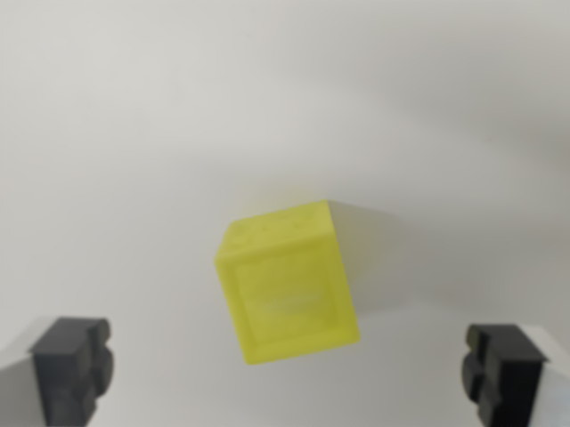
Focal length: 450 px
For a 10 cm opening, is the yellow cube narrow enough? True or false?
true
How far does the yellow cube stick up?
about 5.2 cm
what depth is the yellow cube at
about 19.3 cm
